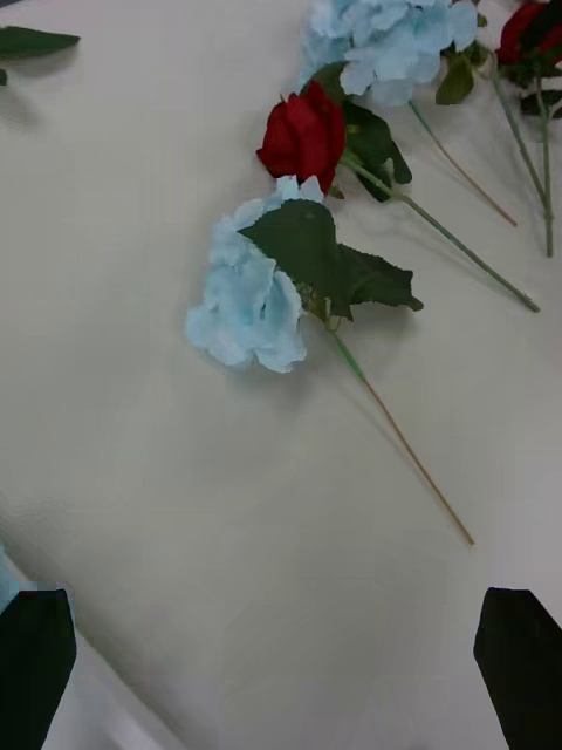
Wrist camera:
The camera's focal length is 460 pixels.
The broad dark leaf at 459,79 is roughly 3.1 centimetres across.
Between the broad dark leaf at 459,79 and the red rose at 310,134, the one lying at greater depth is the broad dark leaf.
